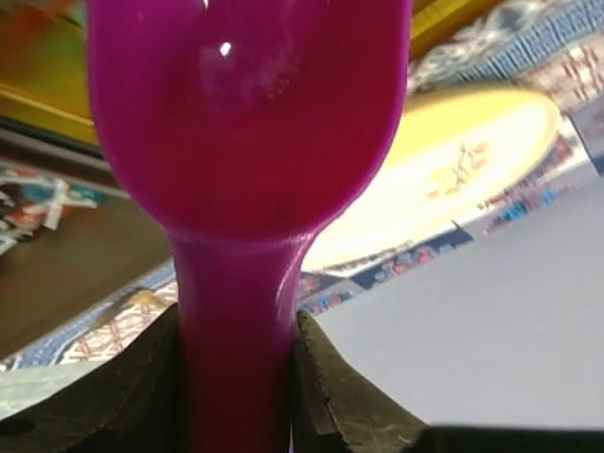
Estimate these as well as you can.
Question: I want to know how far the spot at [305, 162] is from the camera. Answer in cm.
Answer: Estimated at 10.2 cm.

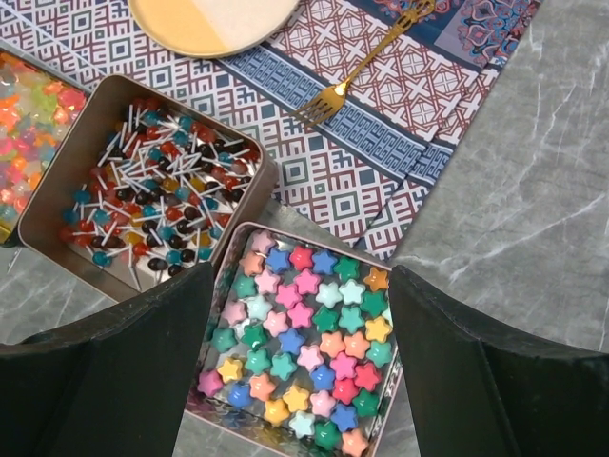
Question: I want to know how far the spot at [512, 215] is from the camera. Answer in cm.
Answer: Estimated at 34.9 cm.

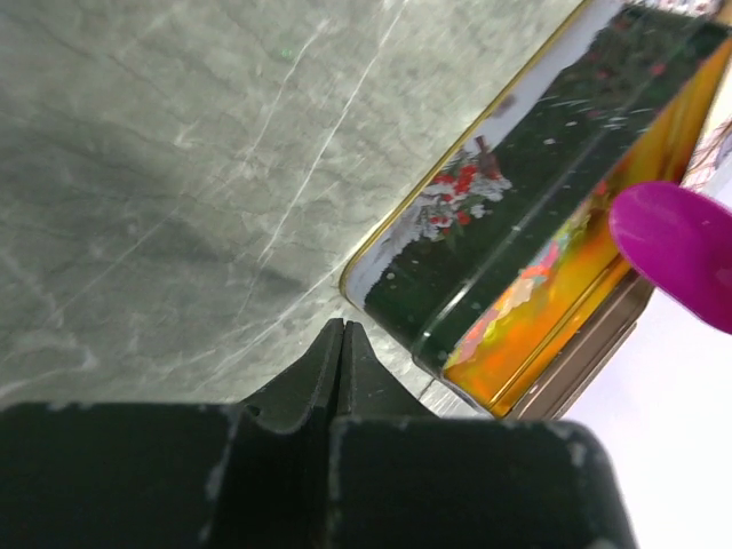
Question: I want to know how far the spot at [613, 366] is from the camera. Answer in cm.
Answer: Estimated at 82.8 cm.

